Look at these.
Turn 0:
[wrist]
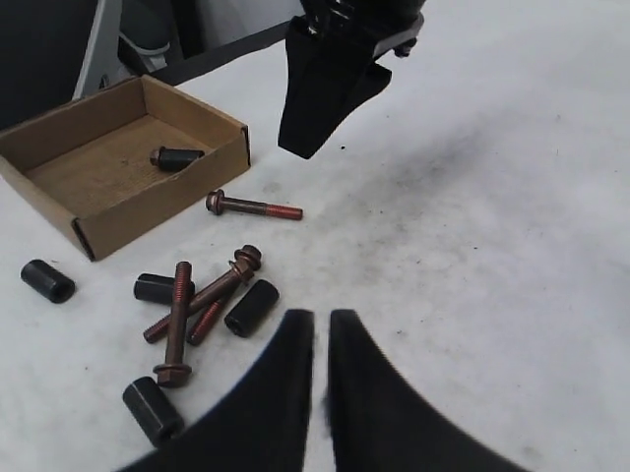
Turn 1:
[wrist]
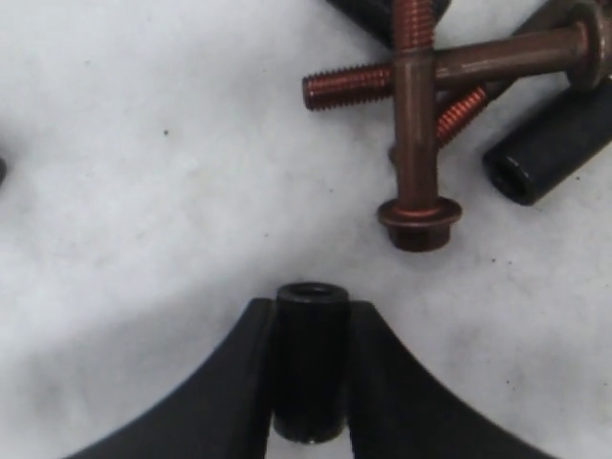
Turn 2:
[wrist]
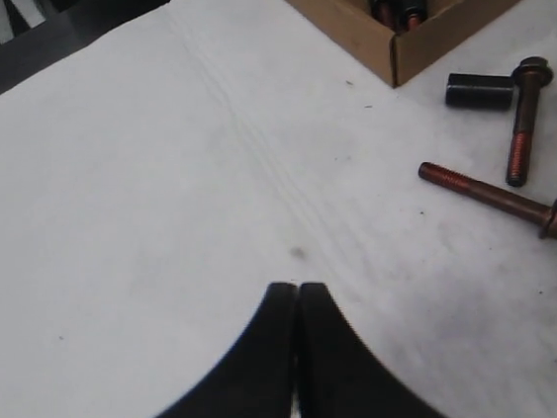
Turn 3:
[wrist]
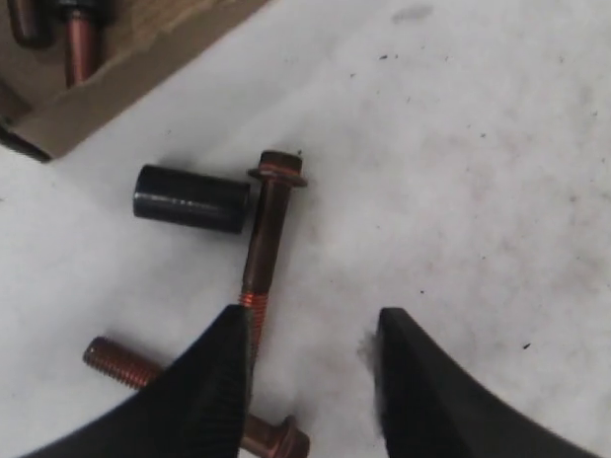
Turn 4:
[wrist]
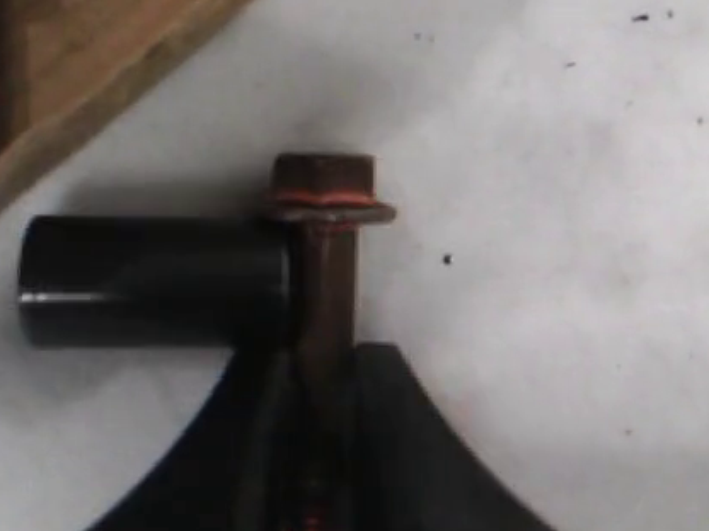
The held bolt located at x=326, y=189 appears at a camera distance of 111 mm.
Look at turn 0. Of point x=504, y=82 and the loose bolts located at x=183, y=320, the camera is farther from point x=504, y=82.
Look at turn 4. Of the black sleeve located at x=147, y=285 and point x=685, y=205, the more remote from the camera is point x=685, y=205.
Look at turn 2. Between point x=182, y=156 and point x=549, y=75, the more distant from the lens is point x=182, y=156.
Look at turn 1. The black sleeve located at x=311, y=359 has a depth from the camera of 105 mm.
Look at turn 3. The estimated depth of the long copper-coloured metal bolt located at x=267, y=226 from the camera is 159 mm.
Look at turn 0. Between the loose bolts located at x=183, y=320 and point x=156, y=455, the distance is 230 mm.
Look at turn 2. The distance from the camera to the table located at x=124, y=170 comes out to 313 mm.
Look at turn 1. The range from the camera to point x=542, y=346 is 134 mm.
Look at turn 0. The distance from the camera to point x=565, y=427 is 244 mm.
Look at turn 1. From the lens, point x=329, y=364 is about 106 mm away.
